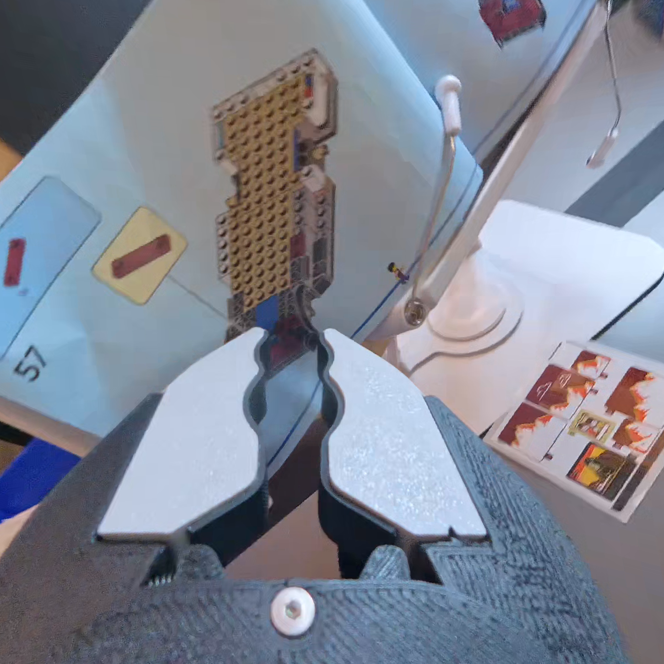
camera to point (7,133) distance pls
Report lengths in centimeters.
Approximately 11.2 centimeters.
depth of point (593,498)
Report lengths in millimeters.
About 228 millimeters from the camera.
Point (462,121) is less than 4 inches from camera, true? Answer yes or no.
no
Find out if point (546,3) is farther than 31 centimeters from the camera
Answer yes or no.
no
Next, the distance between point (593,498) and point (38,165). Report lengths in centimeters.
About 30.7 centimeters apart.
